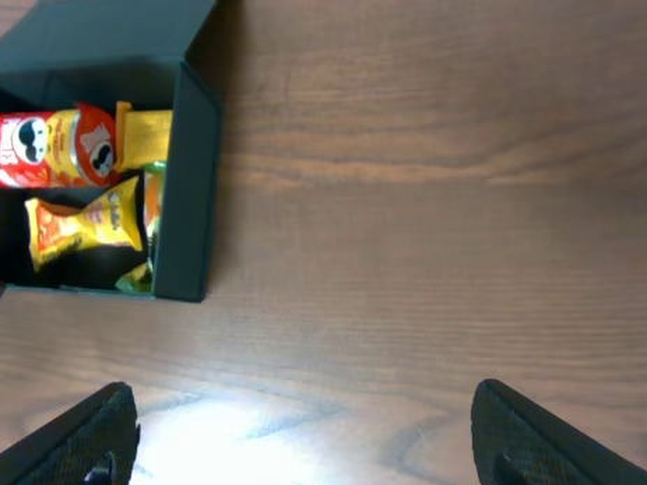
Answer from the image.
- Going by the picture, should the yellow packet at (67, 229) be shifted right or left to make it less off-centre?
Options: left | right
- right
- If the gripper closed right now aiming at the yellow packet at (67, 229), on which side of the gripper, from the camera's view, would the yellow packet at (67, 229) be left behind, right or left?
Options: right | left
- left
